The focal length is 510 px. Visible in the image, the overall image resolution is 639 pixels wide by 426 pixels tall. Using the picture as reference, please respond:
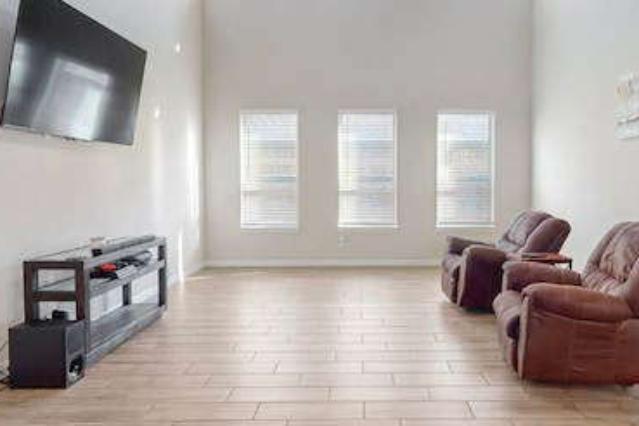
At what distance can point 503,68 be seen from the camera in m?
6.92

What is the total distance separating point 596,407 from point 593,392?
0.22 metres

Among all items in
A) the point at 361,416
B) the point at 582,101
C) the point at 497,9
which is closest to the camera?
the point at 361,416

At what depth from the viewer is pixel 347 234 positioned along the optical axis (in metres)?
7.23

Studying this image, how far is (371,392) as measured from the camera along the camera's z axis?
124 inches

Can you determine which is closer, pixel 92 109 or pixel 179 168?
pixel 92 109

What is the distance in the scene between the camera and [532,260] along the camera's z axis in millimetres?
4444

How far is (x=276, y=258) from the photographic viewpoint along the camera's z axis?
7.30 metres

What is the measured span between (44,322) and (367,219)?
4.62 meters

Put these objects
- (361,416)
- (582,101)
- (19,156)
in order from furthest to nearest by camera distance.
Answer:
(582,101) > (19,156) > (361,416)

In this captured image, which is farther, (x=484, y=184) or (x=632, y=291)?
(x=484, y=184)

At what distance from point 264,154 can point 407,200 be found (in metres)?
2.15

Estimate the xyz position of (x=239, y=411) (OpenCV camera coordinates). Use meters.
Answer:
(-0.43, 1.08, 2.95)

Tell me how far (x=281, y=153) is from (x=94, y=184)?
327cm

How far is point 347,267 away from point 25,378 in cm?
446

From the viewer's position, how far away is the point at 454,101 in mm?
6992

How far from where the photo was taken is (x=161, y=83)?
569cm

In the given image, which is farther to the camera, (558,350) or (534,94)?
(534,94)

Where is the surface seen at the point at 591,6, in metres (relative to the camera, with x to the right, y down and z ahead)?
(2.93, -2.23, 5.14)

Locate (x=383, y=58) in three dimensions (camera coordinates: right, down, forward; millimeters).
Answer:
(918, -2216, 6973)

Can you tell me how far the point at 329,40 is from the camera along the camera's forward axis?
6961 millimetres

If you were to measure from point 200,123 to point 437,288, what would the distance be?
386cm

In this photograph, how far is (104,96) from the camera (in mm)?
4096
